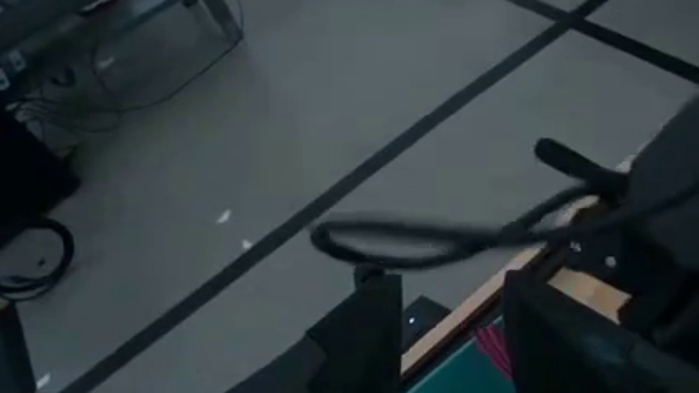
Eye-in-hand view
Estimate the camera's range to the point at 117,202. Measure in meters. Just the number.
2.096

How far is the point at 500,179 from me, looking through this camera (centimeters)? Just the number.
161.3

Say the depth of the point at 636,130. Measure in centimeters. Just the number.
156.4

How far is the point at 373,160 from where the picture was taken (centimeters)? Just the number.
182.7

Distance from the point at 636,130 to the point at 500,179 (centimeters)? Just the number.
44.7

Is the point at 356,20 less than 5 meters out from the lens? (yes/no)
Yes

